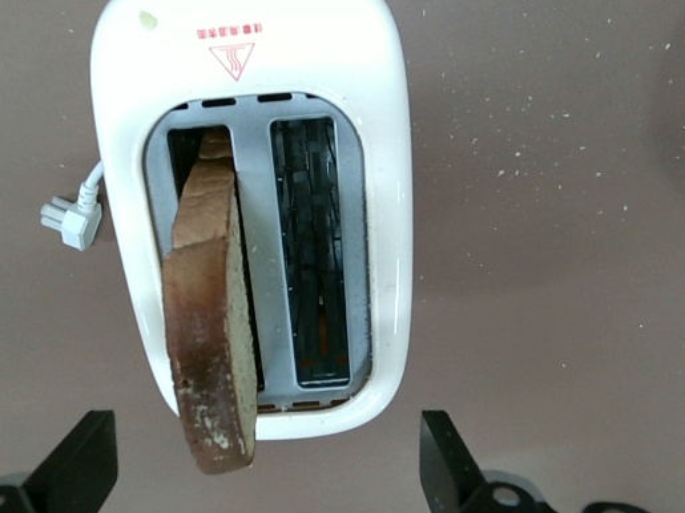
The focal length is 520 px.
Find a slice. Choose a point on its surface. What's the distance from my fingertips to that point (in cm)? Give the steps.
Where the fingertips would meet: at (269, 421), depth ≈ 16.4 cm
Slice: at (208, 320), depth ≈ 15.6 cm
Ahead = object depth - fingertip depth = 15.6 - 16.4 = -0.8 cm
Right of the fingertips ≈ -1.8 cm
Down from the fingertips ≈ -3.4 cm
Straight-line distance = sqrt(ahead^2 + right^2 + down^2) = sqrt((-0.8)^2 + (-1.8)^2 + (-3.4)^2) = 3.9 cm
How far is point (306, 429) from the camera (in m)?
0.253
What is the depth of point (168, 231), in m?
0.219
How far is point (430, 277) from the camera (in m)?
0.403
